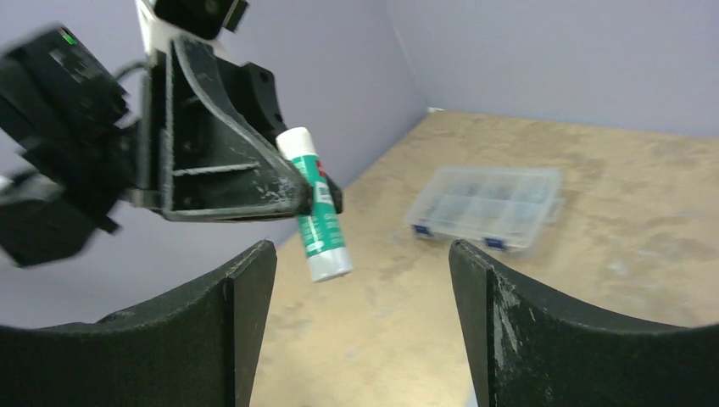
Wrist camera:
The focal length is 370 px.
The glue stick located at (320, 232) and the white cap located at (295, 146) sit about 0.045 meters from each other.
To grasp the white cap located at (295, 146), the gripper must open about 0.017 meters.
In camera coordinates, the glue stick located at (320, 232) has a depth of 0.169 meters.
